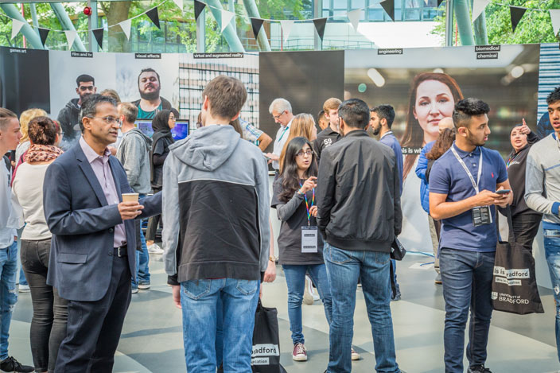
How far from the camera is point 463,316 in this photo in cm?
331

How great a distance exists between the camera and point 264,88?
844 centimetres

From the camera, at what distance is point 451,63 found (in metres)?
7.70

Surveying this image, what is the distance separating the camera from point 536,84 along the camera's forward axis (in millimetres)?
7309

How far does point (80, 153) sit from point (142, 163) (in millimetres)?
3237

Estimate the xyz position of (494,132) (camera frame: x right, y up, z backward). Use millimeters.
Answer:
(2867, 724, -7500)

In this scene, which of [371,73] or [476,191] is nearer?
[476,191]

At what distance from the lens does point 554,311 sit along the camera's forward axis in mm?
5293

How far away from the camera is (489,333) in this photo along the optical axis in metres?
4.66

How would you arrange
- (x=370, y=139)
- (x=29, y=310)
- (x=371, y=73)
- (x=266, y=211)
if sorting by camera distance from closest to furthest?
(x=266, y=211) < (x=370, y=139) < (x=29, y=310) < (x=371, y=73)

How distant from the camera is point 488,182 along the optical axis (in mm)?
3318

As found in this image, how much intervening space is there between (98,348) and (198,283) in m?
0.92

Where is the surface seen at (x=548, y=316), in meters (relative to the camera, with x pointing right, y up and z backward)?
(2.46, -1.19, -5.13)

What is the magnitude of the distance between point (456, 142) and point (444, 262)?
0.73 metres

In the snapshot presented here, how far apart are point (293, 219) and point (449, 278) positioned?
1.17 meters

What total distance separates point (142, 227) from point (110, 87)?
7.64 ft

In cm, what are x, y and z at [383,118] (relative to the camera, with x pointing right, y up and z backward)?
(106, 69, -575)

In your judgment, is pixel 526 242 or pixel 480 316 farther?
pixel 526 242

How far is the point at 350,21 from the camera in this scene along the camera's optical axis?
8.20 meters

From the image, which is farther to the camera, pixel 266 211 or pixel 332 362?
pixel 332 362

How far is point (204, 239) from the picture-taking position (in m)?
2.41

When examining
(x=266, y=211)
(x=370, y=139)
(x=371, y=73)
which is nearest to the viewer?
(x=266, y=211)

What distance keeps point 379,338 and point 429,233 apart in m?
4.74
